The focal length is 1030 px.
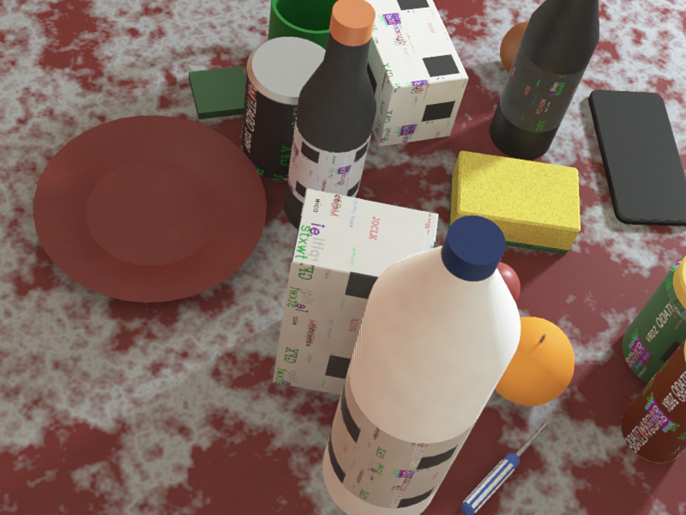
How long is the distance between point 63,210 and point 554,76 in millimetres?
424

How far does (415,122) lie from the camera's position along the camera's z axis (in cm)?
93.0

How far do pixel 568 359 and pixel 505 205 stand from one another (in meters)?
0.158

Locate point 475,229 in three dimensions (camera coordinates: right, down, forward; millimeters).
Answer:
(67, -14, 521)

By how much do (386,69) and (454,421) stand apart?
0.388 m

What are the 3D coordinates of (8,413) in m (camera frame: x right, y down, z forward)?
(-0.248, 0.115, 0.763)

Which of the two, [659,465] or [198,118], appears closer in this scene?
[659,465]

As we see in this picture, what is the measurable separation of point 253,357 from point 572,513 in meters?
0.271

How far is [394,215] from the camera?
68.9 cm

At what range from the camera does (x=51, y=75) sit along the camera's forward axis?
0.944m

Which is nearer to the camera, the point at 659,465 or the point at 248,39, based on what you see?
the point at 659,465

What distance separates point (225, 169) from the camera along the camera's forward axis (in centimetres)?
89.6

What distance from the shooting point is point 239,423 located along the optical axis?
0.782 m

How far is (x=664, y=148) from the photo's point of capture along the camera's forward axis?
3.209 feet

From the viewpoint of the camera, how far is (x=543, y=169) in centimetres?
90.6

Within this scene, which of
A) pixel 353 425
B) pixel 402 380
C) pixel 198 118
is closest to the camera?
pixel 402 380

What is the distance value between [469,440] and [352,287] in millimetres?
198

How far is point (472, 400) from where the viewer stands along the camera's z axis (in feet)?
1.908

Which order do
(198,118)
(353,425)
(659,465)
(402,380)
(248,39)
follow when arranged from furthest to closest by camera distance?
1. (248,39)
2. (198,118)
3. (659,465)
4. (353,425)
5. (402,380)

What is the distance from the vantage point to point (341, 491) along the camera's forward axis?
733mm

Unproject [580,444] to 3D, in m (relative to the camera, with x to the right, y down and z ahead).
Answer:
(0.186, 0.146, 0.808)

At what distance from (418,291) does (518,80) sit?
405mm
